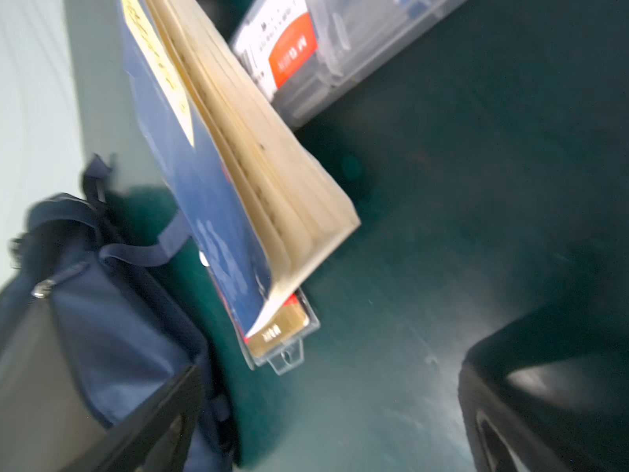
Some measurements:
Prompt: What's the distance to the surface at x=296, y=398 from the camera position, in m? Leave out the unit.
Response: 0.174

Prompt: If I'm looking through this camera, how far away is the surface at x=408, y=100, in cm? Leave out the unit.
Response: 8.6

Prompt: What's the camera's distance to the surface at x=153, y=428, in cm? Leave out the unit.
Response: 7.2

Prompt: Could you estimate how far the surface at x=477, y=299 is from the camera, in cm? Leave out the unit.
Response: 8.7

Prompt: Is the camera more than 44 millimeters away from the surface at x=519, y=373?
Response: Yes.

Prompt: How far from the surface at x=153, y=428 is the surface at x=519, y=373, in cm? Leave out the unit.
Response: 11.0

